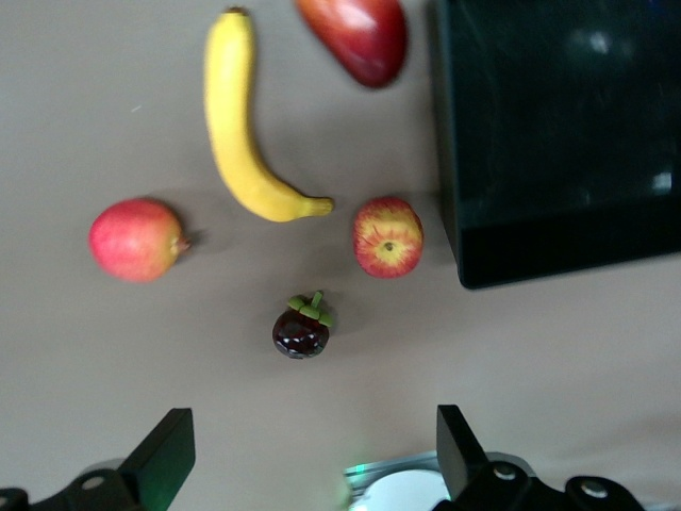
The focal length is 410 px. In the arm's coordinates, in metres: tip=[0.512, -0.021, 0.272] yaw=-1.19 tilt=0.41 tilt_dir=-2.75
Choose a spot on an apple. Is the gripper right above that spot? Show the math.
Apple: pixel (388, 237)
Going straight down, the gripper lands at: (329, 187)
Gap right in the image ≈ 0.053 m
Gap up in the image ≈ -0.028 m
Image right, in the arm's axes = (cos(yaw), sin(yaw)) = (cos(-1.19), sin(-1.19)) = (0.372, -0.928)
Image up, in the arm's axes = (-sin(yaw), cos(yaw)) = (0.928, 0.372)
Move = gap right * image right + gap up * image up = 0.053 * (0.372, -0.928) + (-0.028) * (0.928, 0.372) = (-0.006, -0.060) m
Goal = tip + move = (0.512, -0.021) + (-0.006, -0.060) = (0.506, -0.081) m
Length of the move = sqrt((-0.006)^2 + (-0.060)^2) = 0.060 m
Lined up (within 0.02 m)? 0.060 >= 0.02, so no
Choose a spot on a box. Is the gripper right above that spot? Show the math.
Box: pixel (553, 240)
Going straight down, the gripper lands at: (329, 187)
Gap right in the image ≈ 0.212 m
Gap up in the image ≈ -0.041 m
Image right, in the arm's axes = (cos(yaw), sin(yaw)) = (cos(-1.19), sin(-1.19)) = (0.372, -0.928)
Image up, in the arm's axes = (-sin(yaw), cos(yaw)) = (0.928, 0.372)
Move = gap right * image right + gap up * image up = 0.212 * (0.372, -0.928) + (-0.041) * (0.928, 0.372) = (0.041, -0.212) m
Goal = tip + move = (0.512, -0.021) + (0.041, -0.212) = (0.553, -0.233) m
Length of the move = sqrt(0.041^2 + (-0.212)^2) = 0.216 m
Lined up (within 0.02 m)? 0.216 >= 0.02, so no
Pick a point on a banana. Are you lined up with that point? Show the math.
Banana: pixel (239, 139)
Going straight down, the gripper lands at: (329, 187)
Gap right in the image ≈ -0.075 m
Gap up in the image ≈ 0.056 m
Image right, in the arm's axes = (cos(yaw), sin(yaw)) = (cos(-1.19), sin(-1.19)) = (0.372, -0.928)
Image up, in the arm's axes = (-sin(yaw), cos(yaw)) = (0.928, 0.372)
Move = gap right * image right + gap up * image up = -0.075 * (0.372, -0.928) + 0.056 * (0.928, 0.372) = (0.024, 0.090) m
Goal = tip + move = (0.512, -0.021) + (0.024, 0.090) = (0.536, 0.069) m
Length of the move = sqrt(0.024^2 + 0.090^2) = 0.093 m
Lined up (within 0.02 m)? 0.093 >= 0.02, so no
